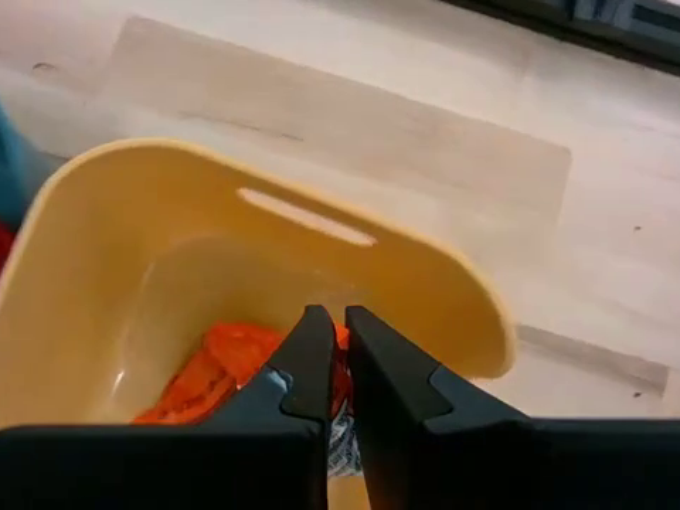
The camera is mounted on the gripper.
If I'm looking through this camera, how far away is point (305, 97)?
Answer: Somewhere near 22 cm.
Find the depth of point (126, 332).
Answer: It's 19 cm away.
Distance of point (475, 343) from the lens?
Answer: Its depth is about 15 cm.
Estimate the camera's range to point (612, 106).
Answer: Approximately 24 cm.
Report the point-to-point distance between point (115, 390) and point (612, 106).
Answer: Roughly 27 cm in a straight line.
